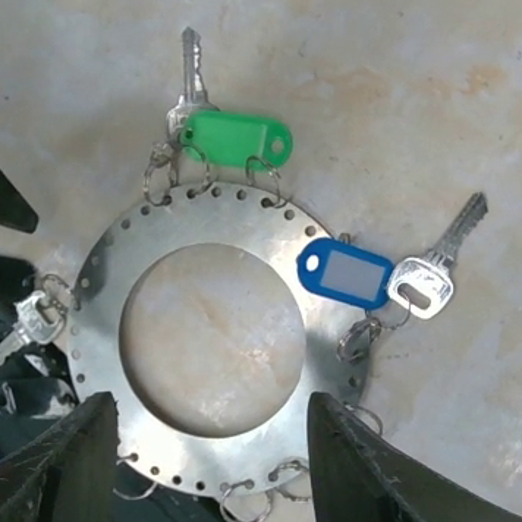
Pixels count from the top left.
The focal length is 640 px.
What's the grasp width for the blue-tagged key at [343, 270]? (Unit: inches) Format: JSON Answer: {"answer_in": 0.9}
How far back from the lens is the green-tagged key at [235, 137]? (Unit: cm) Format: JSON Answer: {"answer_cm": 26.9}
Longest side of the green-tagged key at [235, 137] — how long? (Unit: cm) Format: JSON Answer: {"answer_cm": 4.9}
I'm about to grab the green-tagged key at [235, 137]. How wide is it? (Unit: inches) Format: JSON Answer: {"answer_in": 0.9}
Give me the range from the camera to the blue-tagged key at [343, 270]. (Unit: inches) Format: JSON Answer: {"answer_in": 9.9}
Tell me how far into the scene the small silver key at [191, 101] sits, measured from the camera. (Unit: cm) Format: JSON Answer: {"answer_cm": 27.8}
